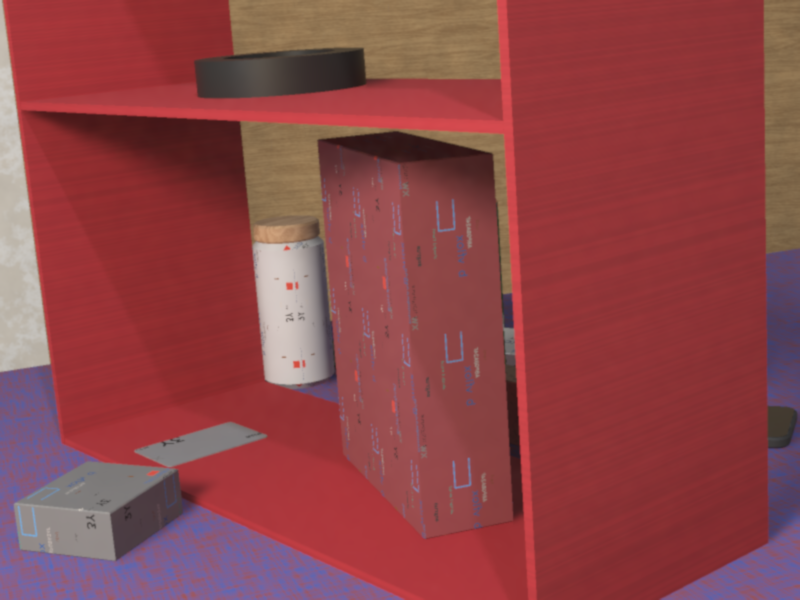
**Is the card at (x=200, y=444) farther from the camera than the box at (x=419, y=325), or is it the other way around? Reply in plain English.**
Of the card at (x=200, y=444) and the box at (x=419, y=325), the one sitting further away is the card.

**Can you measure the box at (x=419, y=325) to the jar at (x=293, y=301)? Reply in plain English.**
In the real scene, the box at (x=419, y=325) and the jar at (x=293, y=301) are separated by 37.0 cm, point to point.

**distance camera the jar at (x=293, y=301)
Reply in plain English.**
The z-distance from the camera to the jar at (x=293, y=301) is 113.8 cm.

